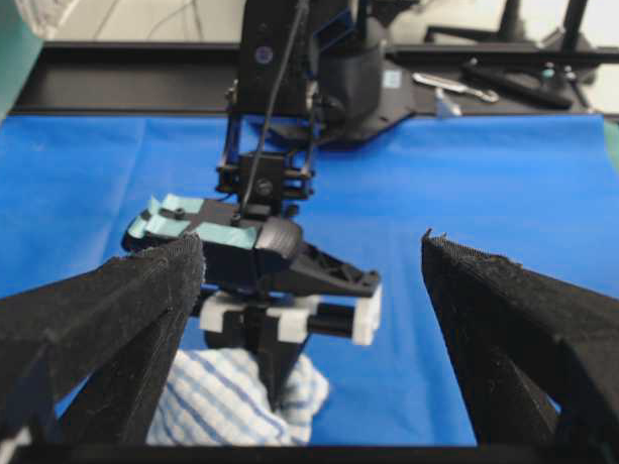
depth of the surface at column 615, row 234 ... 608 mm
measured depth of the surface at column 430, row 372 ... 482 mm
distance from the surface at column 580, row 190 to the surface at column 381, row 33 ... 276 mm
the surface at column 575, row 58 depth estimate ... 877 mm
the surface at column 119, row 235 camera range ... 604 mm
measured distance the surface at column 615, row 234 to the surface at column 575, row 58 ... 368 mm
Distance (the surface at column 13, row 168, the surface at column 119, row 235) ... 184 mm
